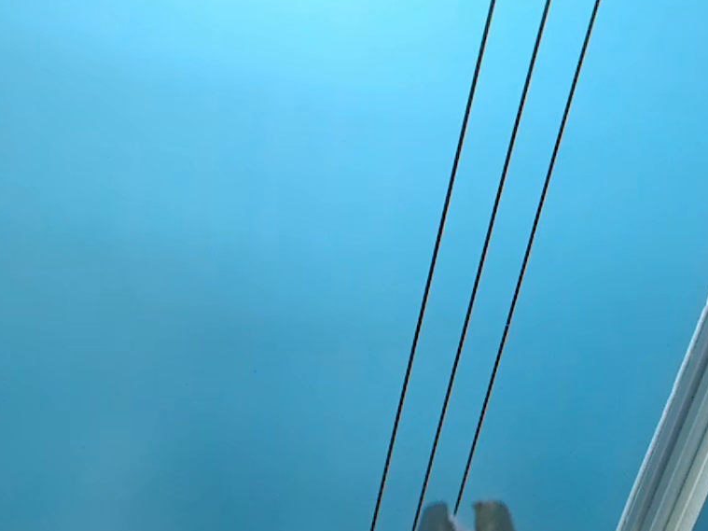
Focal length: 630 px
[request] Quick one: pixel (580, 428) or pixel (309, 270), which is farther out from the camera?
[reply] Pixel (580, 428)
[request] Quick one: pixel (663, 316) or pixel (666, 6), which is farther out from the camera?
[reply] Pixel (663, 316)
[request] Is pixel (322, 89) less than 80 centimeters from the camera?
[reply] Yep
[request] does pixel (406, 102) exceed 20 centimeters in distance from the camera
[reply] Yep
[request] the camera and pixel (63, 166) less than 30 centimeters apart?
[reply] Nope
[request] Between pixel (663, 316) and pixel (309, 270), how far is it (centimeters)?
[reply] ~30.3 centimeters
